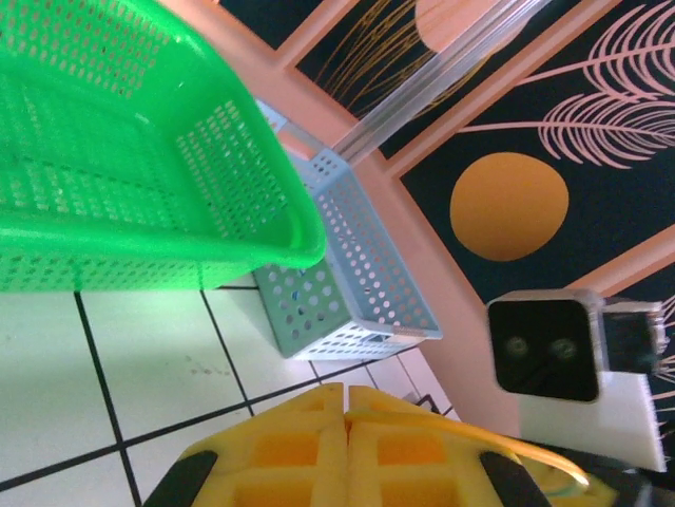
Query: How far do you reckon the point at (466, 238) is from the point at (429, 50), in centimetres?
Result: About 31.8 centimetres apart.
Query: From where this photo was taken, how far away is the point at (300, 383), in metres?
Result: The depth is 0.365 metres.
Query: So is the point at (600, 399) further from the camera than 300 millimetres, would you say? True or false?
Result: false
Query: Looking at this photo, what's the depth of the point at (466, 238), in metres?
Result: 0.697 metres from the camera.
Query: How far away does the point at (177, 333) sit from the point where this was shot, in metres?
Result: I'd say 0.292 metres.
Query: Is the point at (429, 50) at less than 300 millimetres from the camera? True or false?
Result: false
